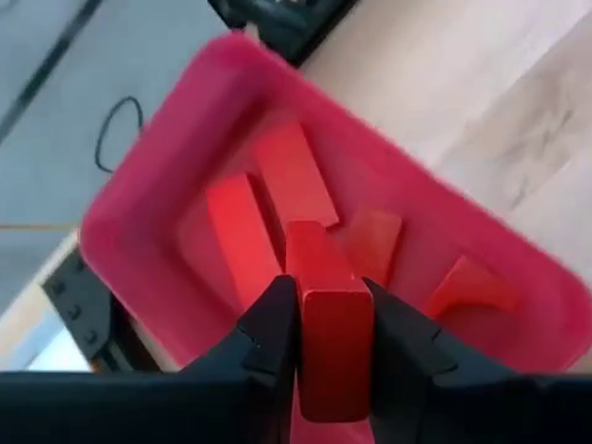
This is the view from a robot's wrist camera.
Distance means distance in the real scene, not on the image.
Measured point to point, the spot at <574, 28> and the spot at <418, 221> are 11 centimetres apart.
The straight-line distance between the spot at <350, 162> and the spot at <244, 116> is 6 centimetres.
In the depth comparison of the spot at <194, 24> and the spot at <350, 162>, the closer one is the spot at <350, 162>.
Seen from the camera, the spot at <574, 28> lies at a depth of 19 centimetres.
Looking through the camera, the spot at <387, 119> is about 21 centimetres away.
The estimated depth of the spot at <65, 28> from the camera is 145 centimetres.
The distance between the camera and the spot at <418, 221> comes out to 20 centimetres.
In this image, the depth of the spot at <244, 116> is roughly 22 centimetres.
